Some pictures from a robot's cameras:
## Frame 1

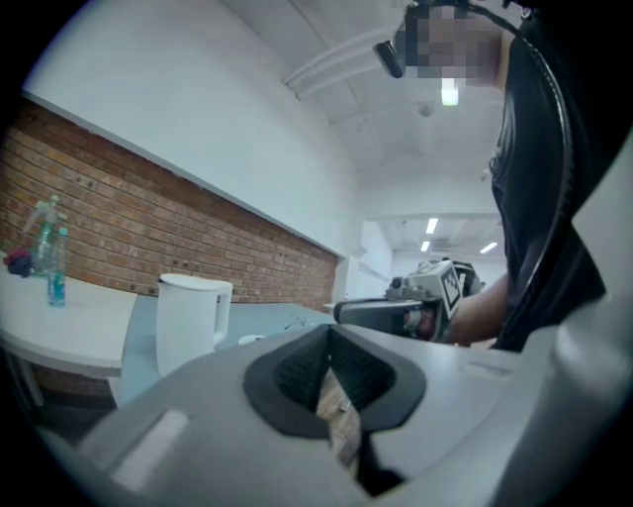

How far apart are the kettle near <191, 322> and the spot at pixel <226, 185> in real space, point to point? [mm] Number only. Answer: 809
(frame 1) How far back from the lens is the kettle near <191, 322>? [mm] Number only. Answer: 223
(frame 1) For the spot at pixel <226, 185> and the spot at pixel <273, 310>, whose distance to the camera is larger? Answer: spot at pixel <273, 310>
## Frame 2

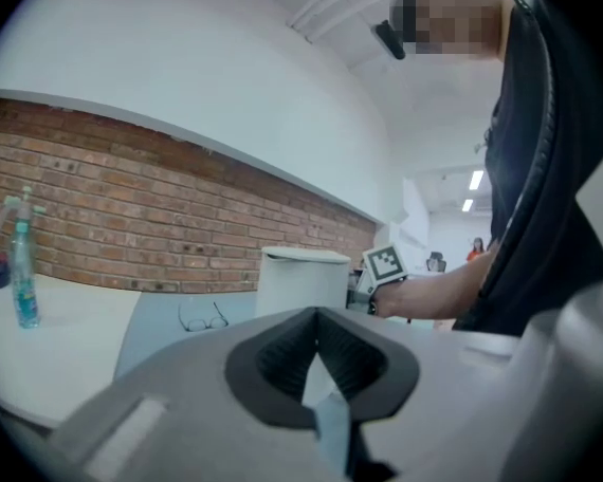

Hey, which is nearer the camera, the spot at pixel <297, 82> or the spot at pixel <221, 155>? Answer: spot at pixel <221, 155>
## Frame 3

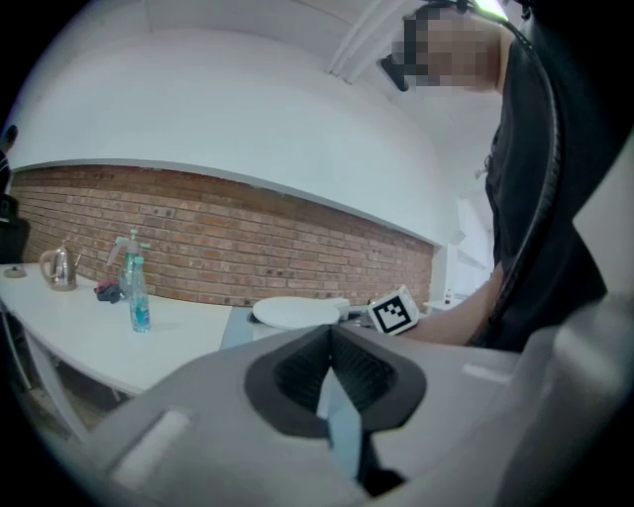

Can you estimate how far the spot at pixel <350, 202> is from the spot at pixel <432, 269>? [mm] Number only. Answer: 1540
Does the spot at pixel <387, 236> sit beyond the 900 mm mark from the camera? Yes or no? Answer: Yes
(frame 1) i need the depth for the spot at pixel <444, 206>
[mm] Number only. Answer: 1635
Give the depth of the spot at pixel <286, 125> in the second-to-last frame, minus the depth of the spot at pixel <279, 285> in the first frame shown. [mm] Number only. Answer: -525
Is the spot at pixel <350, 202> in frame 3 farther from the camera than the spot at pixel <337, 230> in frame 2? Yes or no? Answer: No
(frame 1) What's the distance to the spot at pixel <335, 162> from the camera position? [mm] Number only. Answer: 1839
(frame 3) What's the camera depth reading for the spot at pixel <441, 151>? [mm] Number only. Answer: 1564
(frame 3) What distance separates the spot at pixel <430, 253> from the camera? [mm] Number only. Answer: 1620
